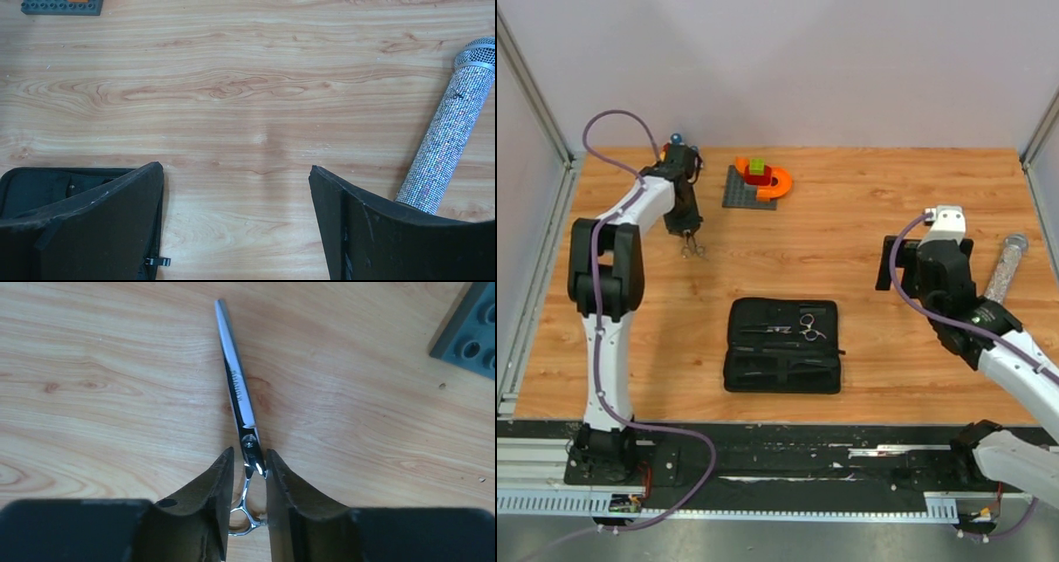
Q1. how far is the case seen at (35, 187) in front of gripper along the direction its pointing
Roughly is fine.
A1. about 8 cm

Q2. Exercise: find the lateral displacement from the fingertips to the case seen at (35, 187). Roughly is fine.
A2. left by 27 cm

